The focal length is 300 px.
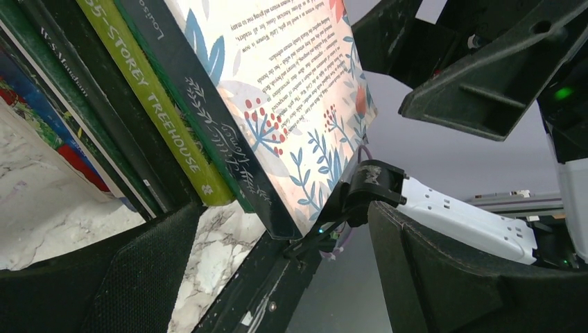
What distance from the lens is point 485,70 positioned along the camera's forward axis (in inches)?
6.64

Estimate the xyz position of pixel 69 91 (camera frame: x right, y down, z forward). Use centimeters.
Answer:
(-11.0, -3.8, 14.4)

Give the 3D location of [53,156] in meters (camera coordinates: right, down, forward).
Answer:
(-0.176, -0.010, 0.215)

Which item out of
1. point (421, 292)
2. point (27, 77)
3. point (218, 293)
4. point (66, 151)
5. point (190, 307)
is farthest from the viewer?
point (218, 293)

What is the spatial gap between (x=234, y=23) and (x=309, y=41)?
0.182 feet

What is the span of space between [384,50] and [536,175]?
603 millimetres

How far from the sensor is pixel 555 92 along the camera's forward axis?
262 mm

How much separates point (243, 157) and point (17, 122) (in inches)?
7.15

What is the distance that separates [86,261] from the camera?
75 mm

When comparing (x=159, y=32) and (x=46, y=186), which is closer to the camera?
(x=159, y=32)

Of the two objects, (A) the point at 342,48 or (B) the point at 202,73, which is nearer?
(B) the point at 202,73

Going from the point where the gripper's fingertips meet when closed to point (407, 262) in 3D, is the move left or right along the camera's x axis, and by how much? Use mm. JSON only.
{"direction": "right", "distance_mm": 44}

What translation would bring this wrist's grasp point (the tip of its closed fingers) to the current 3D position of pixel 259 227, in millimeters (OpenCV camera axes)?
(-42, 58, 253)

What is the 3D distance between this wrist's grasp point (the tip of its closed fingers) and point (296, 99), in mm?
54

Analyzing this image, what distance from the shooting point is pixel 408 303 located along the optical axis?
10.0cm

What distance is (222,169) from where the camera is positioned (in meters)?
0.16

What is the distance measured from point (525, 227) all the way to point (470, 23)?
1.099ft

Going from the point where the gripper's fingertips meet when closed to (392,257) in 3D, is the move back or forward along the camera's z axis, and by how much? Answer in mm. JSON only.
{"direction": "back", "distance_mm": 35}

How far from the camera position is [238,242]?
36.6 centimetres

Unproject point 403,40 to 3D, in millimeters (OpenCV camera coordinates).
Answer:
(89, -109, 250)

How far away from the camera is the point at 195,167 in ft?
0.54

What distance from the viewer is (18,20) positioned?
0.429 ft

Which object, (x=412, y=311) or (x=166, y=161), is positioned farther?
(x=166, y=161)

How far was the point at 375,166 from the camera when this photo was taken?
44.1 cm

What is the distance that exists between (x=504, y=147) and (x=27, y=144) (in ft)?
2.50

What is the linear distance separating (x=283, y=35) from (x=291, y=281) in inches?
14.56

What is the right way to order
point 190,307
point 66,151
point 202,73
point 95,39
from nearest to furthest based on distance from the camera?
1. point 202,73
2. point 95,39
3. point 66,151
4. point 190,307
